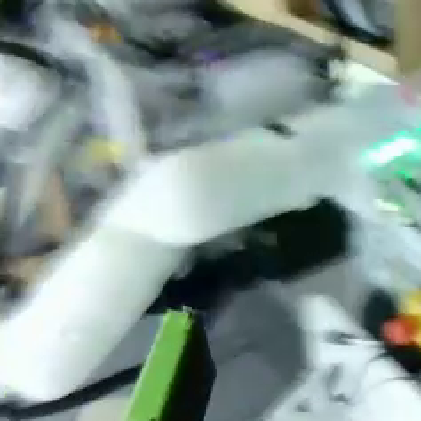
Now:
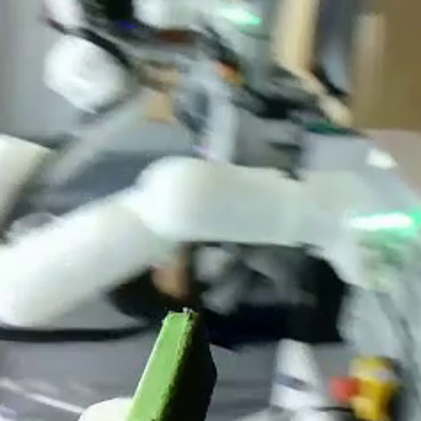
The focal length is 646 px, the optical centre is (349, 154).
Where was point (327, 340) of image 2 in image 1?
[291, 270]
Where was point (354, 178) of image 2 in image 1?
[344, 114]
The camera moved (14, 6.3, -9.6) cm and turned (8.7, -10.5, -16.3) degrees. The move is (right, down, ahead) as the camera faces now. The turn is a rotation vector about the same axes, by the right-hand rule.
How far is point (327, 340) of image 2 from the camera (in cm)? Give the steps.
In image 1: (291, 270)
Lens distortion: too large to triangulate
Depth by eye ≈ 255.2 cm
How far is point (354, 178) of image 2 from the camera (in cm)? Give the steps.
In image 1: (344, 114)
Lens distortion: small
Corrected for the turn = (344, 114) rotated by (-8.7, 10.5, 16.3) degrees = (460, 229)
Disparity in x = 460 - 354 = 106 px
Pixels from centre = 460 - 349 = 111 px
Depth = (focal length · move right - pixels from centre · move ahead) / disparity = (646 · 14 - 111 · (-9.6)) / 106 = (9044 - (-1065.6)) / 106 = 10109.6 / 106 = 95.4 cm
